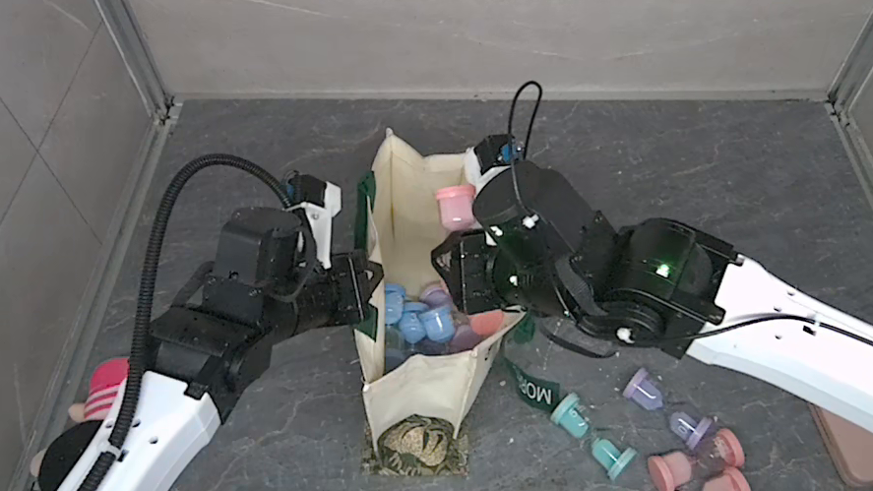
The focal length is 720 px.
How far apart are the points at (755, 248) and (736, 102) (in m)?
0.30
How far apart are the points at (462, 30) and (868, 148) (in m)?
0.73
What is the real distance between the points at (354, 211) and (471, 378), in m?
0.25
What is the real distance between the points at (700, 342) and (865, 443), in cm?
53.5
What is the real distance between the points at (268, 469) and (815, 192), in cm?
87.4
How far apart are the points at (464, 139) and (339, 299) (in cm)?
55.0
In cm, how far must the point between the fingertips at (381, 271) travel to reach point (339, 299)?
10.4
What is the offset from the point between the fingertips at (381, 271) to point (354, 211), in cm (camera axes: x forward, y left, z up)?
7.6, 4.1, 6.0
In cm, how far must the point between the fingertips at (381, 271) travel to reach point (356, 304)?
10.9
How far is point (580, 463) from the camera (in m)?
0.85
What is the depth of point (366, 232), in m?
0.82
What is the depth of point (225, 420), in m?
0.54
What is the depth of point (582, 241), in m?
0.49
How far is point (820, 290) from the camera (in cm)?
99.9
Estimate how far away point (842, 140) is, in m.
1.21
